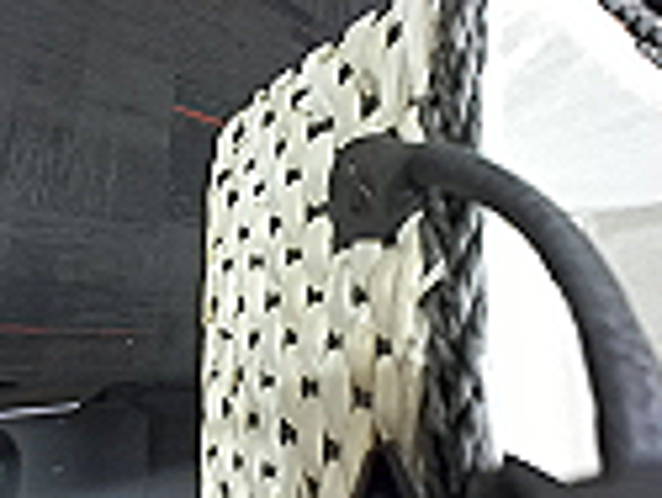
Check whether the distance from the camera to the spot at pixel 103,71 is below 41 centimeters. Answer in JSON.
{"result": false}
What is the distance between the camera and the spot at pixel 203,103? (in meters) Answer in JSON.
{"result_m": 1.003}
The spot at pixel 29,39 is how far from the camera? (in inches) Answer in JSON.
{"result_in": 32.1}
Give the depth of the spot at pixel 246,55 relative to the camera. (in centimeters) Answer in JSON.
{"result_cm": 109.2}
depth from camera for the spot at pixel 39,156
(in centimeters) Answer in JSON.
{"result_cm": 79.3}
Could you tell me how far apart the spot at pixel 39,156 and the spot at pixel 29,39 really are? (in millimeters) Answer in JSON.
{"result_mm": 202}
